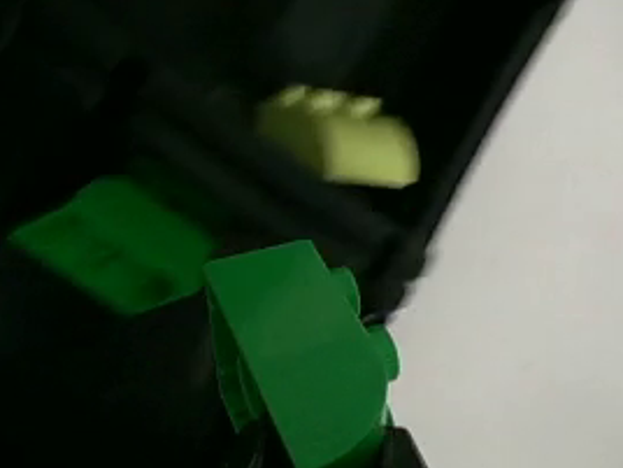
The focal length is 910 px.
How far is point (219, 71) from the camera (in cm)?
29.4
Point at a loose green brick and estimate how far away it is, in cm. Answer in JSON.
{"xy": [115, 243], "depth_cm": 25.9}
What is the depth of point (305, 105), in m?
0.284
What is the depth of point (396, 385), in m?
0.385
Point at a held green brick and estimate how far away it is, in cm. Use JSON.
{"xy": [301, 376], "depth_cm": 13.3}
